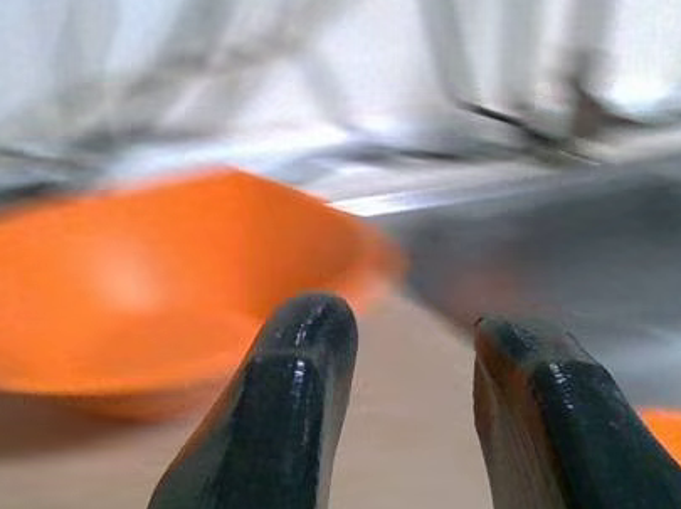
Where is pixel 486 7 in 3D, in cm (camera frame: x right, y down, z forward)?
(11.4, -19.3, 53.2)

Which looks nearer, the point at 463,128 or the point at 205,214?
the point at 205,214

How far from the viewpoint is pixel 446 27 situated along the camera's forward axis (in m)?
0.528

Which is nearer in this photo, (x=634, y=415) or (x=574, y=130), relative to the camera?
(x=634, y=415)

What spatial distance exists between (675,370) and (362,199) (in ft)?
1.057

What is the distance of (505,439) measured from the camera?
0.274 feet

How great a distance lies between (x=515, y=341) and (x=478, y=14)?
49.7cm

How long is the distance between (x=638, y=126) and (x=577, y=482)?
2.024ft

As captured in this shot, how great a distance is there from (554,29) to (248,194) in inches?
13.33

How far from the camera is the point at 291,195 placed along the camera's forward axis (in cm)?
34.8

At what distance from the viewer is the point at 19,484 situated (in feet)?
0.785

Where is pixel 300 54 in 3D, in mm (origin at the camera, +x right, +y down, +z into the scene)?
(-29, -145, 498)

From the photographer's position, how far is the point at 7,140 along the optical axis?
0.447 meters

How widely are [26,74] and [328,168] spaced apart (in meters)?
0.214

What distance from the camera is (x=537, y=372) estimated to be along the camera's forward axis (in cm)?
7.6

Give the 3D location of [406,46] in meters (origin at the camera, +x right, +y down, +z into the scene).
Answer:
(0.050, -0.159, 0.524)

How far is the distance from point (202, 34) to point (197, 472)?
0.441 meters

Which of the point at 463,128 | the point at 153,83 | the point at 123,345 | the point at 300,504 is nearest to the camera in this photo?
the point at 300,504

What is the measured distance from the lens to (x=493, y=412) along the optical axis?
92 mm

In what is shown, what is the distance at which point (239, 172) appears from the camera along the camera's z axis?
1.195ft

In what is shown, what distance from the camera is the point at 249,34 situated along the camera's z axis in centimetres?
47.5

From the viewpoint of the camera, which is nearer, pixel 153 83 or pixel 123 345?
pixel 123 345

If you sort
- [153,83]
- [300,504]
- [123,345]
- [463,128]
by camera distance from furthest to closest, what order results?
[463,128] → [153,83] → [123,345] → [300,504]
